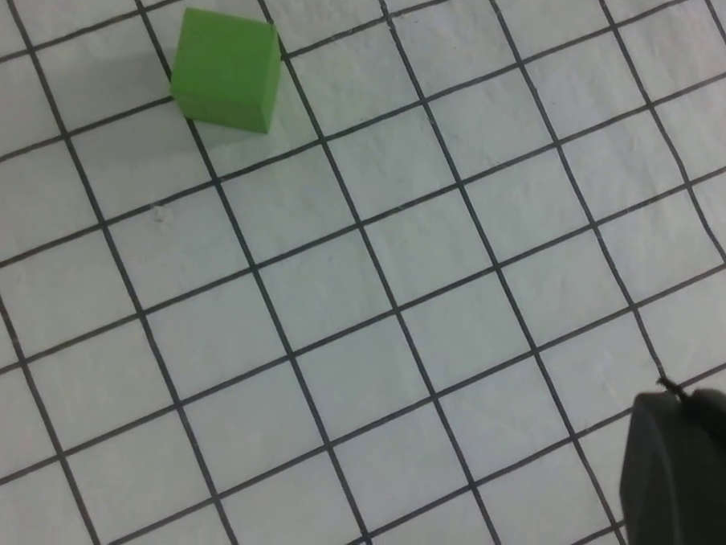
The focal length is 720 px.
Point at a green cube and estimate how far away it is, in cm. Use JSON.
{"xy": [227, 71], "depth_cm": 27.8}
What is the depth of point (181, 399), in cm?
29.4
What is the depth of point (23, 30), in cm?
30.4
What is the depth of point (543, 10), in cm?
33.8
